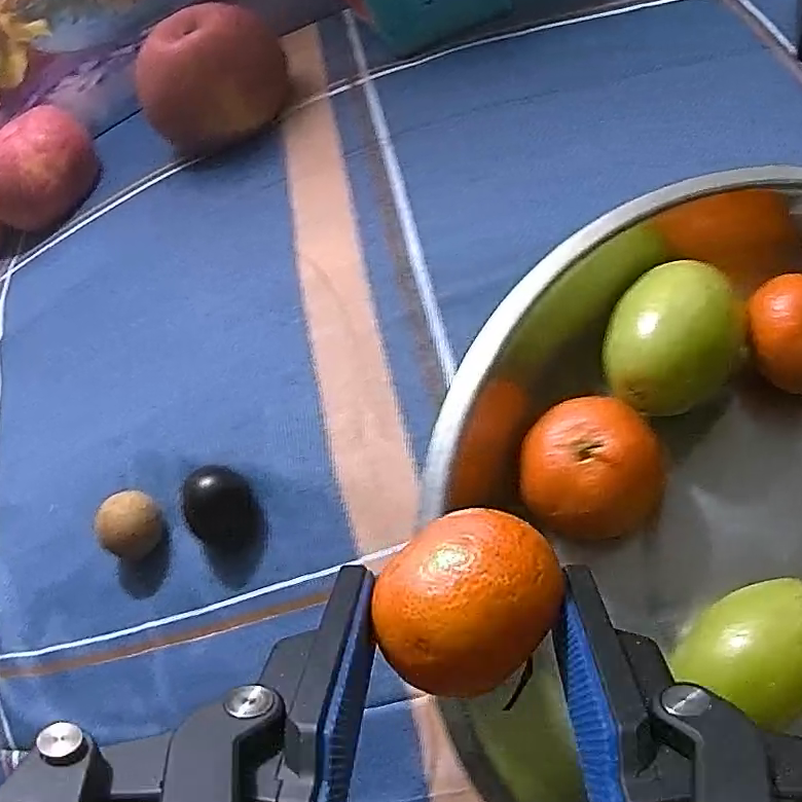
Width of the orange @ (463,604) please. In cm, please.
3.4 cm
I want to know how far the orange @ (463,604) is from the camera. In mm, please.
98 mm
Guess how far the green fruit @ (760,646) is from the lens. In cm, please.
13.0 cm
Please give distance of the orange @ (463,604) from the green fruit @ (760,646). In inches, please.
3.2 in
